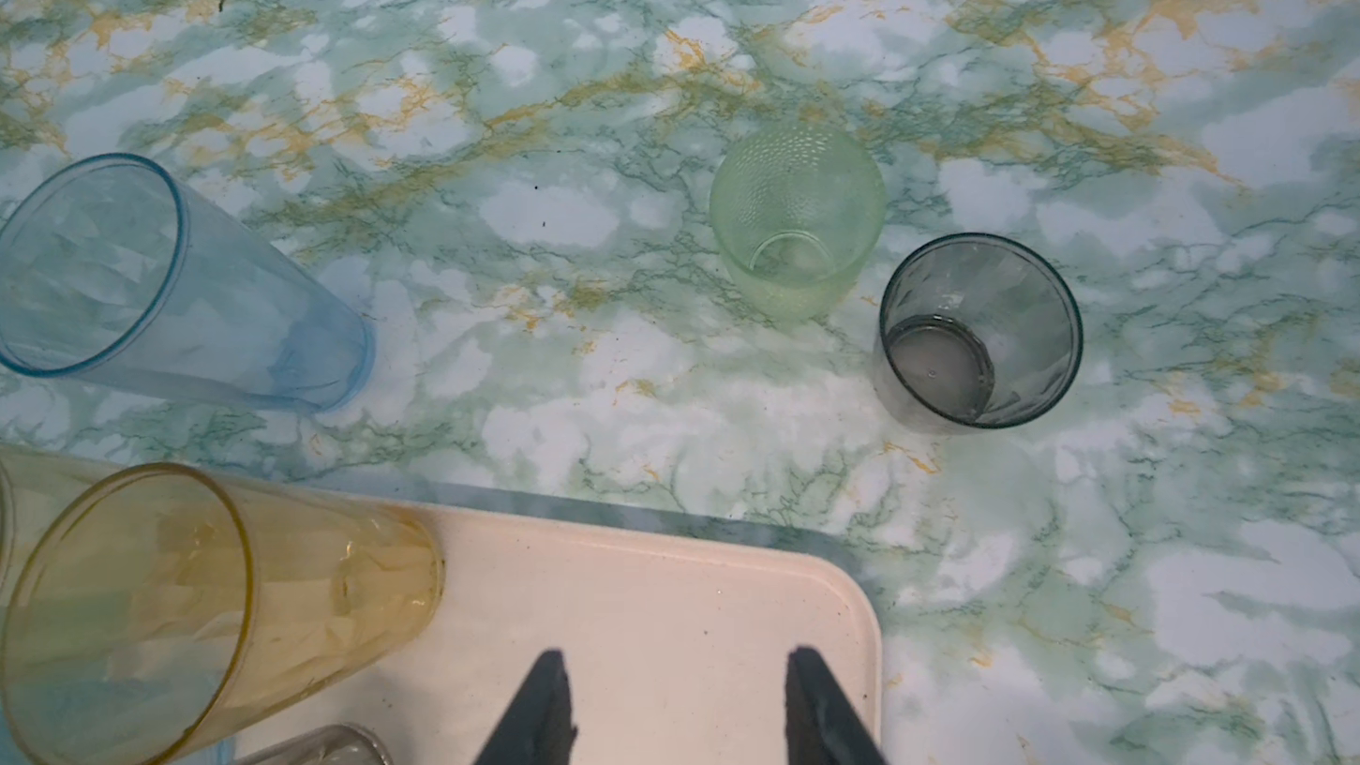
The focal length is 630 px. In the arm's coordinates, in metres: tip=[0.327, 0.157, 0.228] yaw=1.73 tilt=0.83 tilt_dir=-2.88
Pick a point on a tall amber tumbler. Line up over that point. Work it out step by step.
Tall amber tumbler: pixel (296, 560)
Where the gripper would land: (714, 615)
Error right in the picture ≈ -0.131 m
Error up in the picture ≈ 0.019 m
Picture right, in the arm's axes = (cos(yaw), sin(yaw)) = (cos(1.73), sin(1.73)) = (-0.159, 0.987)
Picture up, in the arm's axes = (-sin(yaw), cos(yaw)) = (-0.987, -0.159)
Move = error right × picture right + error up × picture up = -0.131 × (-0.159, 0.987) + 0.019 × (-0.987, -0.159) = (0.002, -0.132) m
Target = tip + move = (0.327, 0.157) + (0.002, -0.132) = (0.329, 0.025) m
Length of the move = √(0.002² + (-0.132)²) = 0.132 m
Lined up before the move (within 0.02 m)? 0.132 ≥ 0.02, so no
